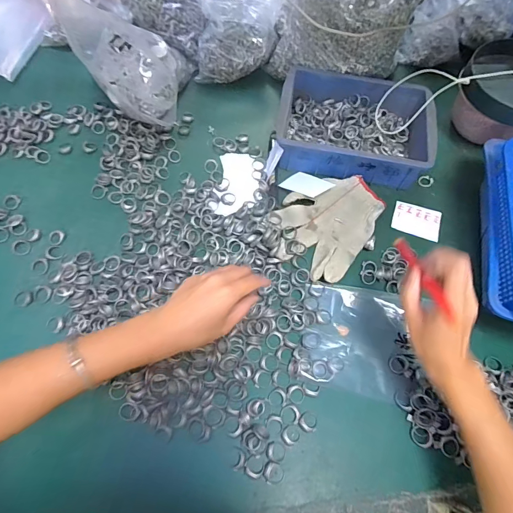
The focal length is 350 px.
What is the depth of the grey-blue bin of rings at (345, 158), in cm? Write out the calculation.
Edge pixels: (276, 119), (437, 142)
Physical size ≈ 27.6 cm
Size in the image = √((437 − 276)² + (142 − 119)²) = 163 px
Depth = focal length × physical size ÷ size in the image = 350 × 27.6 ÷ 163 = 59.3 cm
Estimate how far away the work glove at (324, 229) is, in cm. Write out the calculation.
Edge pixels: (298, 242), (378, 197)
Physical size ≈ 14.1 cm
Size in the image = √((378 − 298)² + (242 − 197)²) = 92 px
Depth = focal length × physical size ÷ size in the image = 350 × 14.1 ÷ 92 = 53.6 cm
